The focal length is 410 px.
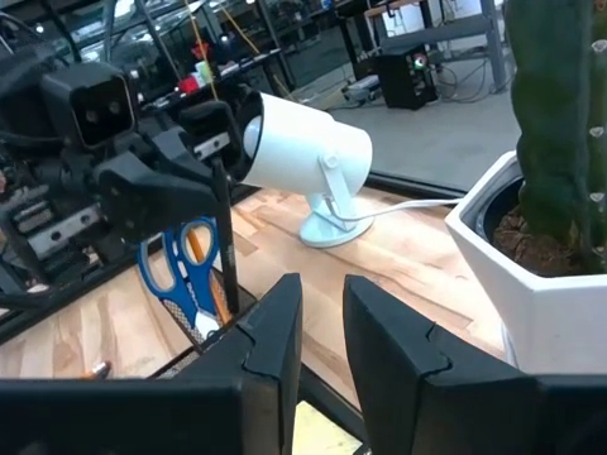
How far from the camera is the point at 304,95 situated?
4.920m

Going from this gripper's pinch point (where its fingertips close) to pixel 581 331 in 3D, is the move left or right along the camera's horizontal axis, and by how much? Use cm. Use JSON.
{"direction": "right", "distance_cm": 10.8}

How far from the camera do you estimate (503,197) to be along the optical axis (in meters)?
0.243

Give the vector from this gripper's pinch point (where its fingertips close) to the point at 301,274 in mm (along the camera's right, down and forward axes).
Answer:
(-10, 38, 378)

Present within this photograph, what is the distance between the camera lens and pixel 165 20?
3894mm

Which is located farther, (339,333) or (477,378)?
(339,333)

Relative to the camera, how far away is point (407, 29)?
3.631 metres

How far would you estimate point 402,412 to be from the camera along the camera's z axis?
2.76 inches

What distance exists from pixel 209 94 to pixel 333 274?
3688 millimetres

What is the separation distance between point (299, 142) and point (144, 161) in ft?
0.639

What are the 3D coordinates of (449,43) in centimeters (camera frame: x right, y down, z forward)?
(124.1, -156.7, 351.7)

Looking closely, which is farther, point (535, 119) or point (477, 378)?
point (535, 119)

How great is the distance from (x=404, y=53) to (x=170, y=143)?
3.399 m

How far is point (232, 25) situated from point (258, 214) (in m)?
4.045

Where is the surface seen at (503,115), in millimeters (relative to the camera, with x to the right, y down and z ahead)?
(1315, -736, 2733)

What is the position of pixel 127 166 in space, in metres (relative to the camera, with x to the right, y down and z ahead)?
(-0.113, -0.039, 0.258)

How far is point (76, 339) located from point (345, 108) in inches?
161.42

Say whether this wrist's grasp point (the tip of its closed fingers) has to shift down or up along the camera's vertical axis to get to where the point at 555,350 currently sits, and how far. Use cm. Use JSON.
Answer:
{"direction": "down", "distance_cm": 3.8}

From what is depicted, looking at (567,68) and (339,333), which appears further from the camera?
(339,333)

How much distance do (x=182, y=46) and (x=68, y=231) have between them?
428.0cm

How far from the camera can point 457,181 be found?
2.235 metres

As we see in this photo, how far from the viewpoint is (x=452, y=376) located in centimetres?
6.0

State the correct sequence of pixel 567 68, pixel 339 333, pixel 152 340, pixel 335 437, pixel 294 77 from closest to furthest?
pixel 567 68, pixel 335 437, pixel 339 333, pixel 152 340, pixel 294 77

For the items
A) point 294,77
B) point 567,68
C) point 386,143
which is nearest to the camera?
point 567,68

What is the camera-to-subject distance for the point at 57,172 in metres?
0.310

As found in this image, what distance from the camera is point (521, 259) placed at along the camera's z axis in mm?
216

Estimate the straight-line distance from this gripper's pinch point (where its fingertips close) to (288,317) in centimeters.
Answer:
3.2
